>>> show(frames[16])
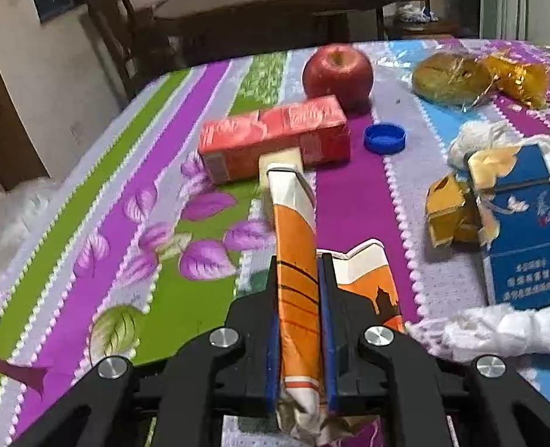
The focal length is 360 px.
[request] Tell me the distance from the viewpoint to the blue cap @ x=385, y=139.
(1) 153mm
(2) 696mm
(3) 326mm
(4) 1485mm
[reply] (3)
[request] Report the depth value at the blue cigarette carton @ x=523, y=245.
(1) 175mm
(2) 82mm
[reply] (1)
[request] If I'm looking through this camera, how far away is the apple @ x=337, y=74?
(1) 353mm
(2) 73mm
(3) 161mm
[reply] (1)
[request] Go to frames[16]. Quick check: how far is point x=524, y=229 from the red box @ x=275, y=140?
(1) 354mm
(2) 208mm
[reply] (2)
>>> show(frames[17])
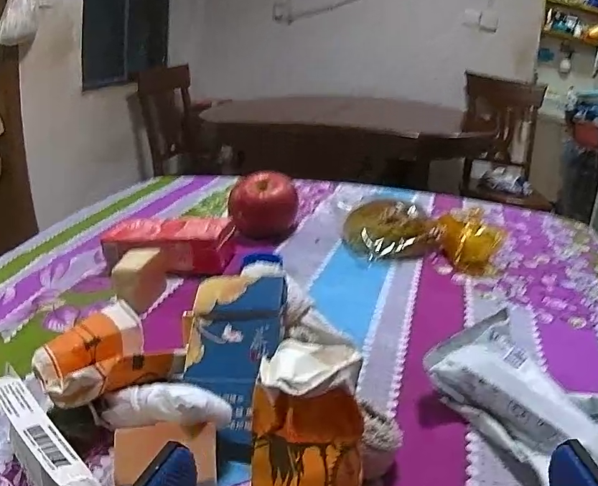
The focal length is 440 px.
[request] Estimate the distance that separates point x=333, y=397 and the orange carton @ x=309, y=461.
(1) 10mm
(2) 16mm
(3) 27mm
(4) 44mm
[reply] (3)
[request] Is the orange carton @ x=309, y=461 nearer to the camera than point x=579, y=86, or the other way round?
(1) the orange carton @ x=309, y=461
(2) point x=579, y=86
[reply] (1)
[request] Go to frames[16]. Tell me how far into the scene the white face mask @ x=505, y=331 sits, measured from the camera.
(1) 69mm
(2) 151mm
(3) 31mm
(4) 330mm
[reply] (2)
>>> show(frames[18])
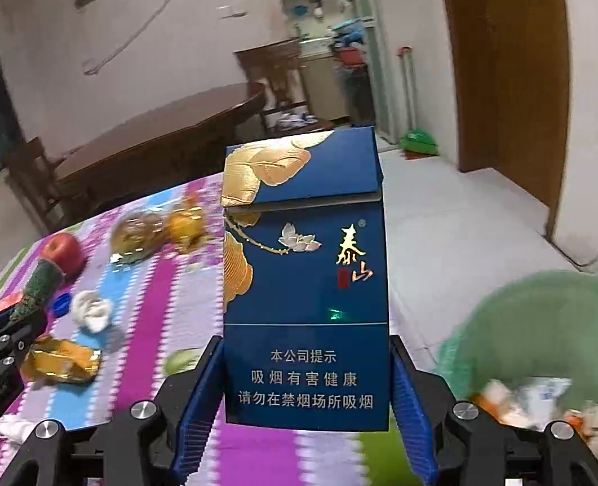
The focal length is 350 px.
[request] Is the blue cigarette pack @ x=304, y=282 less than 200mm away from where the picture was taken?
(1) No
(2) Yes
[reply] (2)
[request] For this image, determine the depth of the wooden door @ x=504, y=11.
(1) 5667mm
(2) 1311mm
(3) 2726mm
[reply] (2)
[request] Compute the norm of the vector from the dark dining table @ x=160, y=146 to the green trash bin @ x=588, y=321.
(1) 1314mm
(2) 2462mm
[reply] (1)
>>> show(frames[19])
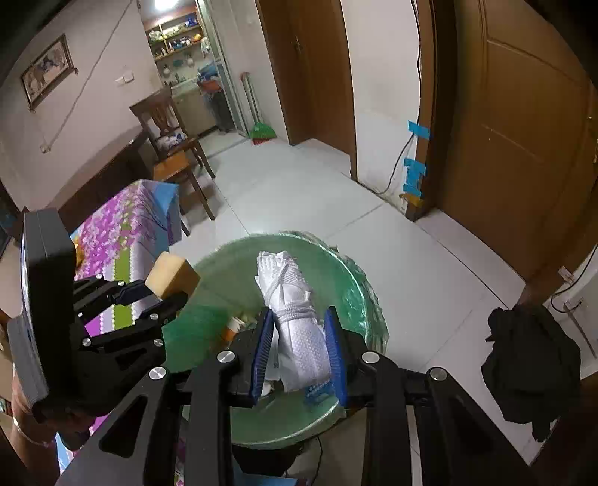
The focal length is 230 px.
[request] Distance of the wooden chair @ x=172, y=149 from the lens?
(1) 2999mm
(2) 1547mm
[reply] (2)
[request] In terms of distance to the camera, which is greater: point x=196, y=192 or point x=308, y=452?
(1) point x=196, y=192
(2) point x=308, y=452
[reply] (1)
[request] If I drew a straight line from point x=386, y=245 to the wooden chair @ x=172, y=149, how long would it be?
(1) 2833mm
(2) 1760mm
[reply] (2)
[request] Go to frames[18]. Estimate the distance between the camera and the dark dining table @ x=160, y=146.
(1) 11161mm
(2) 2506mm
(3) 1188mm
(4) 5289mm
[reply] (3)
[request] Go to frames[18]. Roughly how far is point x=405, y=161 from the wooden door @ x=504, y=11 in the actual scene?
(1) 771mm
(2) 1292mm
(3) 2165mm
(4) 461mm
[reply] (2)
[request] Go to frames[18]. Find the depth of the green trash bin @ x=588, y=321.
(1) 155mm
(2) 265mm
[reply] (2)
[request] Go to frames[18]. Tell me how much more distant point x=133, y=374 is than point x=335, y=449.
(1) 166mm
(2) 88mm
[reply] (2)
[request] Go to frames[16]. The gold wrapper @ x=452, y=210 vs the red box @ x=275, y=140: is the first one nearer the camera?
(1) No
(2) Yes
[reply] (2)
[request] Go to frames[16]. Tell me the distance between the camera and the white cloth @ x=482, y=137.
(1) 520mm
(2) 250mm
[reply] (2)
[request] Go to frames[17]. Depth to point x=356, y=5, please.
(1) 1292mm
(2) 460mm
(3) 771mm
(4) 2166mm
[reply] (4)
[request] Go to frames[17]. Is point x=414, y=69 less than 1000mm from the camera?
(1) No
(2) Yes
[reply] (1)
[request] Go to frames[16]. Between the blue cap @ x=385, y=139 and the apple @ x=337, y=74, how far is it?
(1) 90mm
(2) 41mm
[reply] (1)
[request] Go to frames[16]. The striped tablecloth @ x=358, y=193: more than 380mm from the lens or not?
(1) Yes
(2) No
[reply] (2)
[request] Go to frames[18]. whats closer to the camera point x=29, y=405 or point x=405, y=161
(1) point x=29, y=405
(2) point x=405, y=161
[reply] (1)
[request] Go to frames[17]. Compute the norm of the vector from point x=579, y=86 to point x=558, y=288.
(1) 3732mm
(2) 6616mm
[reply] (1)
